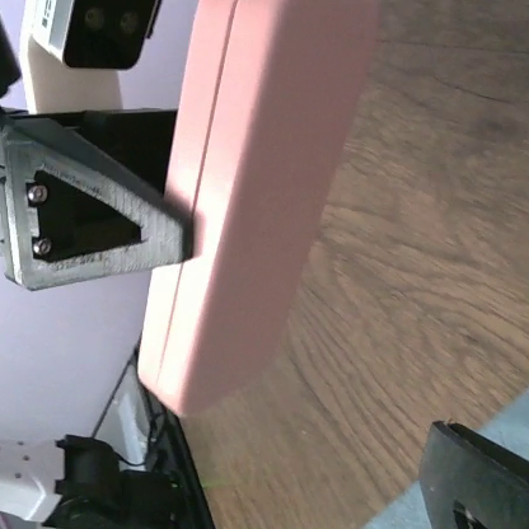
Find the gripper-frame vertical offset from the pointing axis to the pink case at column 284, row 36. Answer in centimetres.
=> Up 7.3 cm
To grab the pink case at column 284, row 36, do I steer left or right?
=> Right
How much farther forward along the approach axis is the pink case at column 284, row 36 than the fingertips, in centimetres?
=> Roughly 7.8 cm
